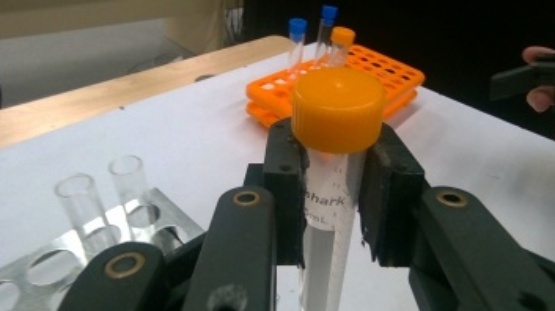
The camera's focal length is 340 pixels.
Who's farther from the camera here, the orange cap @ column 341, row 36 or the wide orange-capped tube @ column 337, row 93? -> the orange cap
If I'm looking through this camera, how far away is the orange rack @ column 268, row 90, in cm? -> ~37.6 centimeters
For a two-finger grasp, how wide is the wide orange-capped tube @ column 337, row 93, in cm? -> ~2.2 centimeters
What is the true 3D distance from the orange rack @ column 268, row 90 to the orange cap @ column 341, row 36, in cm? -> ~10.1 centimeters
